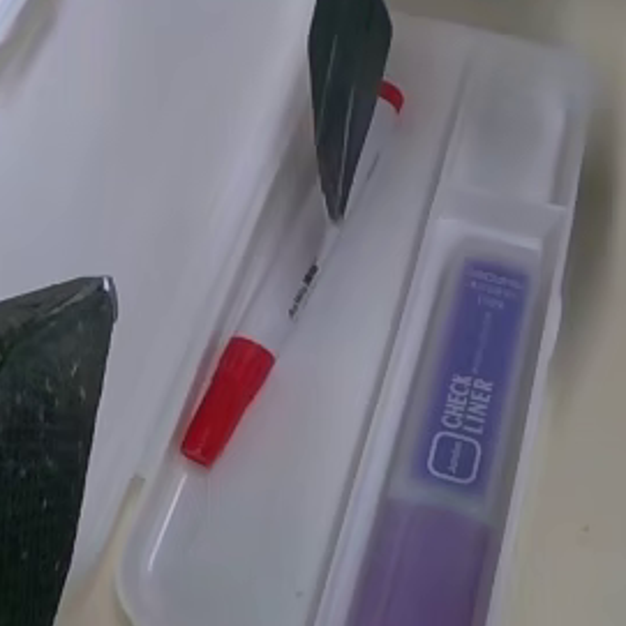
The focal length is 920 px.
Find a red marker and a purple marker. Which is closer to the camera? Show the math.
Red marker: pixel (248, 359), depth ≈ 23.1 cm
Purple marker: pixel (412, 622), depth ≈ 20.0 cm
Compare the depths: 20.0 < 23.1
Closer: purple marker
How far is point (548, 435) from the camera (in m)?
0.235
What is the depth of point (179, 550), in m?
0.218
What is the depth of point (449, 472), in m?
0.214
